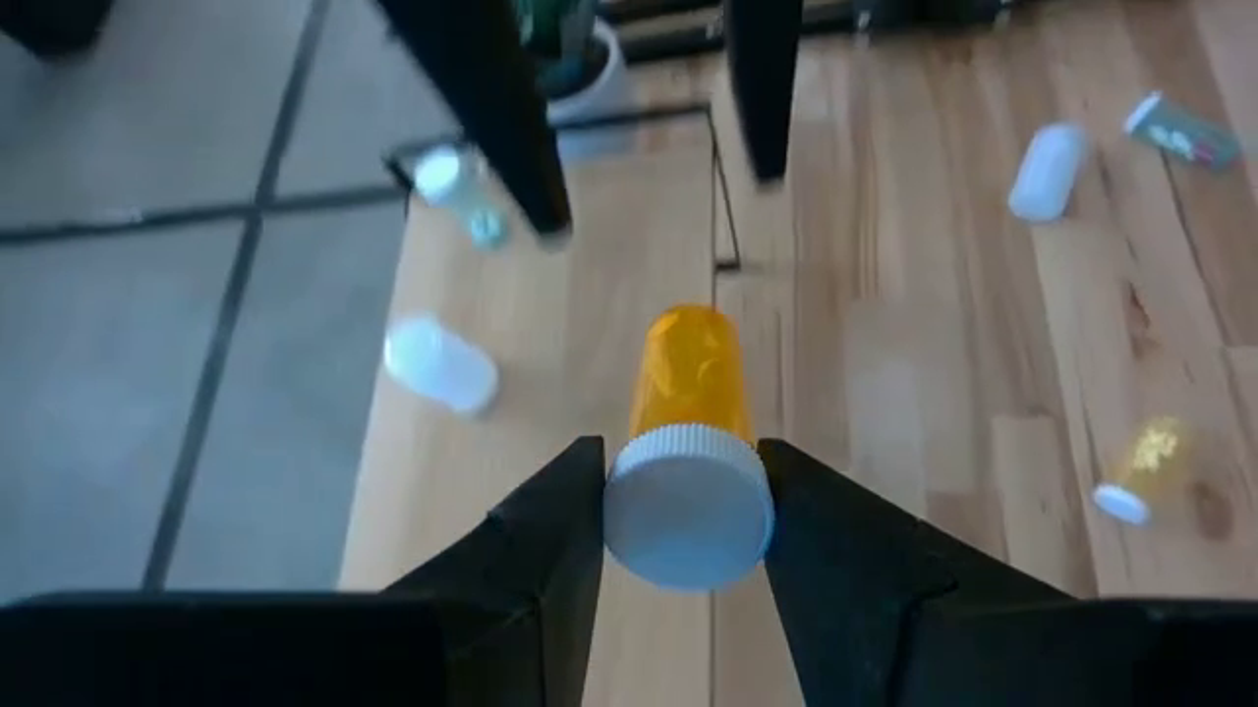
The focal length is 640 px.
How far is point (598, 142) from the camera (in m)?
0.422
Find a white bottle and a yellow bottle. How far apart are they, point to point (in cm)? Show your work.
White bottle: at (439, 364), depth ~ 30.1 cm
Yellow bottle: at (688, 499), depth ~ 8.9 cm
Offset in the image plane ~ 10.1 cm
Depth offset = 30.1 - 8.9 = 21.2 cm
Total distance = sqrt(offset in the image plane**2 + depth offset**2) = sqrt(10.1**2 + 21.2**2) = 23.5 cm
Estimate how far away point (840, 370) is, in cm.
44.8
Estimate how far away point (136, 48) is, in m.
2.447
